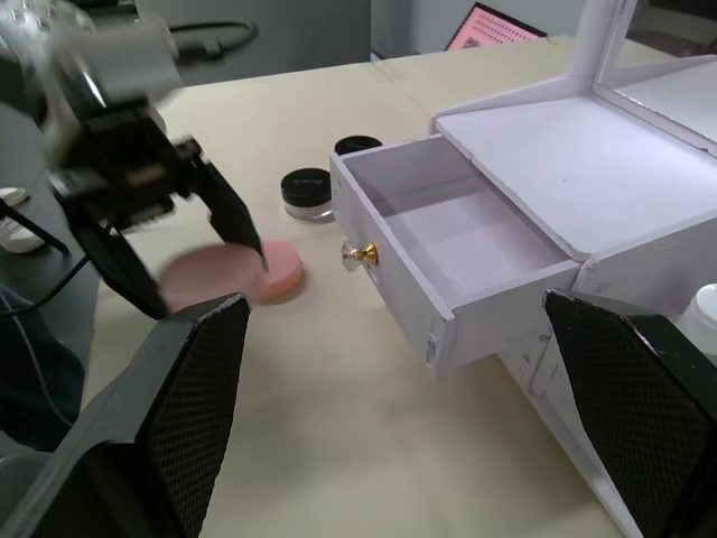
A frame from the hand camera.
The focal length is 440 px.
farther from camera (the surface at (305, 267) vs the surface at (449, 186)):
surface at (305, 267)
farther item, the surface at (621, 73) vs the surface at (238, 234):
surface at (621, 73)
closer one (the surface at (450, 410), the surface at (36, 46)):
surface at (36, 46)
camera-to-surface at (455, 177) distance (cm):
31.6
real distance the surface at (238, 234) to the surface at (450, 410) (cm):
17.3
